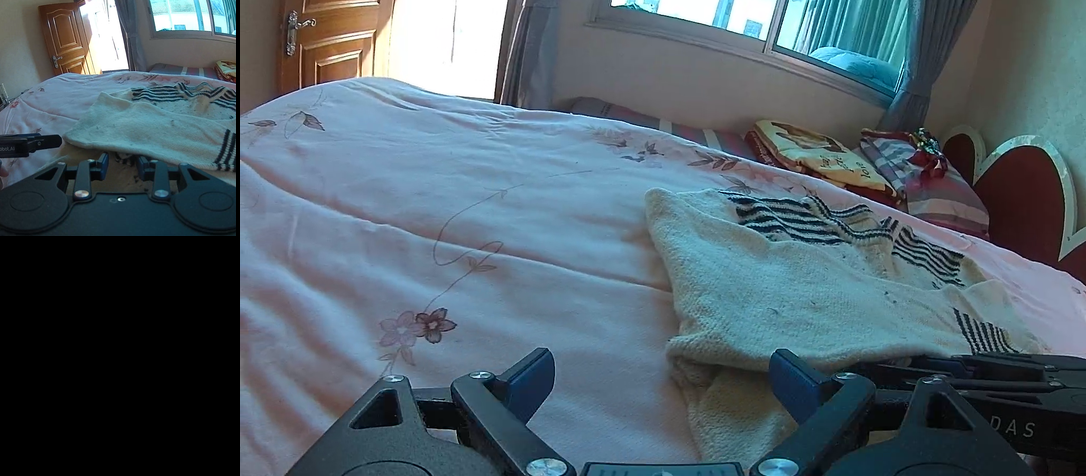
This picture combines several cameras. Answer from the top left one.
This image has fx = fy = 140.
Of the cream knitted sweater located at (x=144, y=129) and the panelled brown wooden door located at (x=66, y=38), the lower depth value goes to the cream knitted sweater.
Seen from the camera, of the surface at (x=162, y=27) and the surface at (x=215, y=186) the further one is the surface at (x=162, y=27).
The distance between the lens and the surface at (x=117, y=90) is 40.5 centimeters.
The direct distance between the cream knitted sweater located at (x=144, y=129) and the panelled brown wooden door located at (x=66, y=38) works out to 230.0 centimeters.
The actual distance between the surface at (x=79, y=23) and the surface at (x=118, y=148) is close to 260.3 centimeters.
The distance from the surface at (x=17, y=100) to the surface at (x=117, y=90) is 50.6 centimeters.
